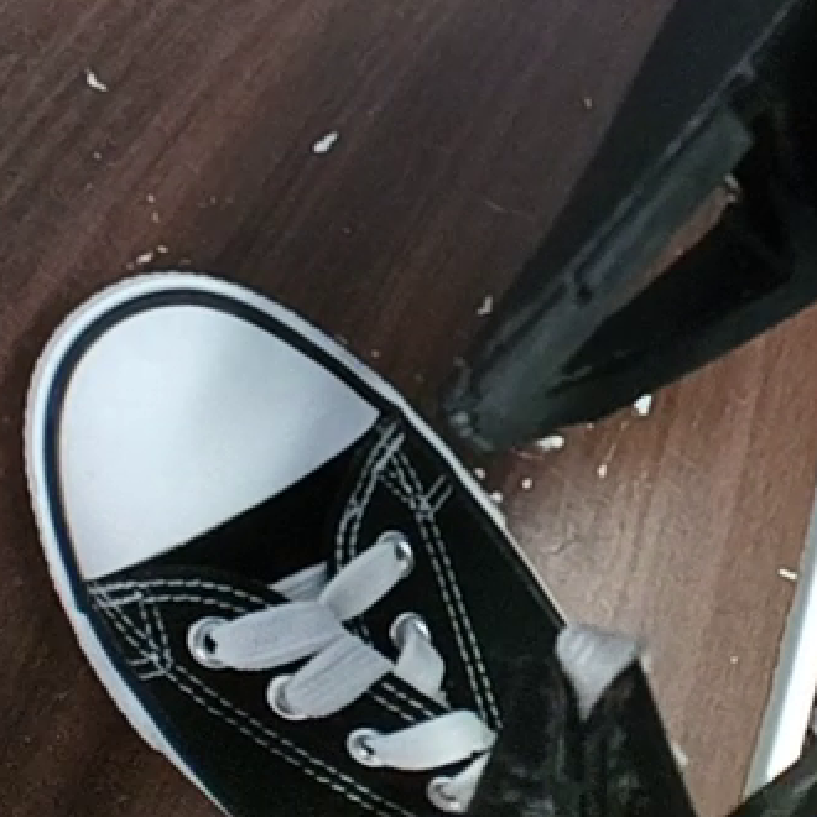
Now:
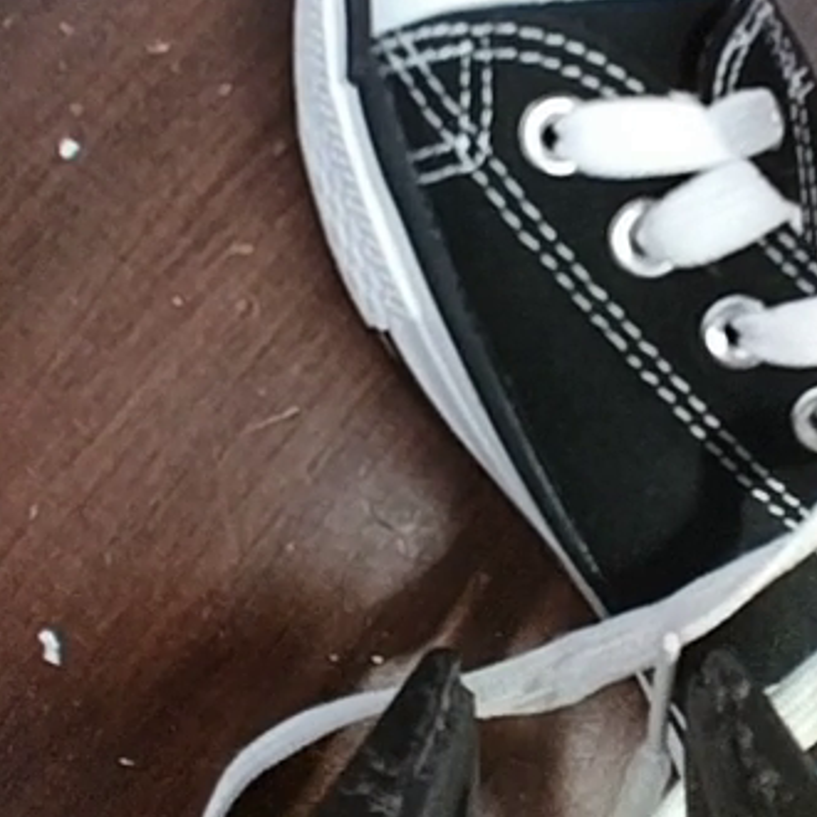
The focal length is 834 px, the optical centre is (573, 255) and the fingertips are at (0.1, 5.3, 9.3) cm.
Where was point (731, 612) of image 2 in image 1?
out of view
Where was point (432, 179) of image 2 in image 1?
[146, 677]
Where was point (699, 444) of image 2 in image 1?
[370, 812]
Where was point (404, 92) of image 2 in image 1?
[112, 623]
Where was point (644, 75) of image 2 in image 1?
[261, 590]
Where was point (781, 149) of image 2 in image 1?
[413, 572]
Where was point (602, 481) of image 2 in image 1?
out of view
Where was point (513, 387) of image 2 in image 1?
[235, 796]
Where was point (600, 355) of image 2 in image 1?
[284, 770]
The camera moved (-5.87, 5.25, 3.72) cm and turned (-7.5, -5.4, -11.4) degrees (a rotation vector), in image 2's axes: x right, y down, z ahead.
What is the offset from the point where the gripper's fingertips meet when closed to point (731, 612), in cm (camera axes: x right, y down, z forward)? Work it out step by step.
Same point in image 1: out of view, so can't triangulate
Estimated depth ≈ 10.1 cm
Right of the camera ≈ 2.1 cm
Down from the camera ≈ 4.7 cm
From the fingertips = (right, down, depth) - fingertips = (2.1, 4.7, 10.1) - (0.1, 5.3, 9.3) = (2.0, -0.6, 0.8) cm
Is that point where the fingertips would close? maybe
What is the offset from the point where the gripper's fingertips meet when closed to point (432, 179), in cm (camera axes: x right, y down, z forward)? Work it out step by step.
Same point in image 1: (146, 677)
Lens distortion: too large to triangulate
Estimated depth ≈ 10.1 cm
Right of the camera = (x - centre x) * depth / focal length = (432 - 573) * 10.1 / 834 = -1.7 cm
Down from the camera = (y - centre y) * depth / focal length = (179 - 255) * 10.1 / 834 = -0.9 cm
From the fingertips = (right, down, depth) - fingertips = (-1.7, -0.9, 10.1) - (0.1, 5.3, 9.3) = (-1.8, -6.2, 0.8) cm
Is that point where the fingertips would close? no
